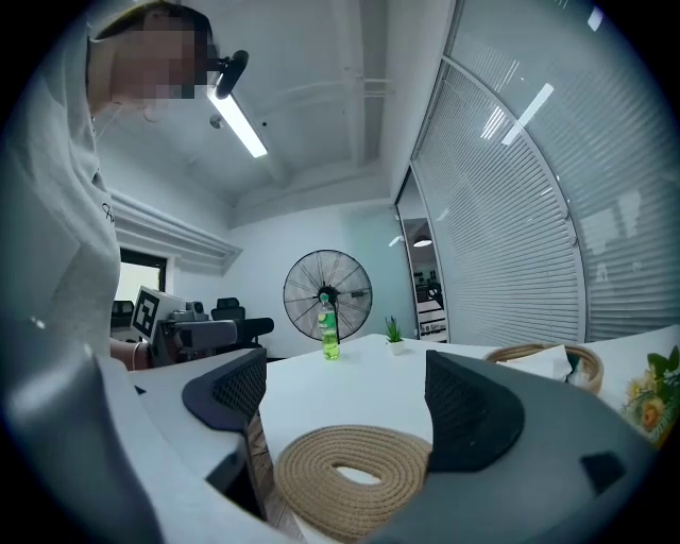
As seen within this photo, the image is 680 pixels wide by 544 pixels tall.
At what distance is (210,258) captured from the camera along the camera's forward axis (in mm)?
2334

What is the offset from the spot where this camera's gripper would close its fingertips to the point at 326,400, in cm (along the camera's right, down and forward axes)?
(-2.8, 23.2, 19.9)

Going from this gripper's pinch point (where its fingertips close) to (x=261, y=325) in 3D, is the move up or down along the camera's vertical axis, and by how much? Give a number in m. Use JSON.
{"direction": "down", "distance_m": 0.034}

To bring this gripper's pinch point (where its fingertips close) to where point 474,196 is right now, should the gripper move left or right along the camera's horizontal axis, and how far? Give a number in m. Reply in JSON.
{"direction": "right", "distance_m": 0.807}

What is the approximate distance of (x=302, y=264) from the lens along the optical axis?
129.6cm

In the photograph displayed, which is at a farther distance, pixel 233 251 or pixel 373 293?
pixel 233 251

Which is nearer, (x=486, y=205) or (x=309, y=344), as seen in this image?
(x=486, y=205)

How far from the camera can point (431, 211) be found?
132.5 centimetres

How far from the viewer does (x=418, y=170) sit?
1.381m

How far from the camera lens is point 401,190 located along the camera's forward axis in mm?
1975

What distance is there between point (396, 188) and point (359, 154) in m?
0.964

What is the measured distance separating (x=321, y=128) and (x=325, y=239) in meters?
1.711

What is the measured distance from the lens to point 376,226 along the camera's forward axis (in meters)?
2.330

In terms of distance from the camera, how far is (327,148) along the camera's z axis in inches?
90.28

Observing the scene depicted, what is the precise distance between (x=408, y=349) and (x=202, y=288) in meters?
2.918

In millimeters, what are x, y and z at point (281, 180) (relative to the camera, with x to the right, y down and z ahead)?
(-1074, -1635, 2496)

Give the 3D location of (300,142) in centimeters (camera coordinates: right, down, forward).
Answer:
(-66.0, -204.6, 207.8)

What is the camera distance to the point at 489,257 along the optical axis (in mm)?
734

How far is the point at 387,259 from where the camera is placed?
2.260 m

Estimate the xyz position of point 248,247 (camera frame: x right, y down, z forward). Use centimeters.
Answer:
(-162.5, -45.3, 253.0)

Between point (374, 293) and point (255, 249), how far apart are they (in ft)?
6.736

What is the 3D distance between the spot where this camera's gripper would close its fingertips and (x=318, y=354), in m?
0.591

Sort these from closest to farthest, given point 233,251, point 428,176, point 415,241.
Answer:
point 428,176 → point 415,241 → point 233,251

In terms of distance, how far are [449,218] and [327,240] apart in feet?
5.470

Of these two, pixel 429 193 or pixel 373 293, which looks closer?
pixel 429 193

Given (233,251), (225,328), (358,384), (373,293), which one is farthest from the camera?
(233,251)

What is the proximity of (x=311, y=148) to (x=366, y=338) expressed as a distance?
285.8 cm
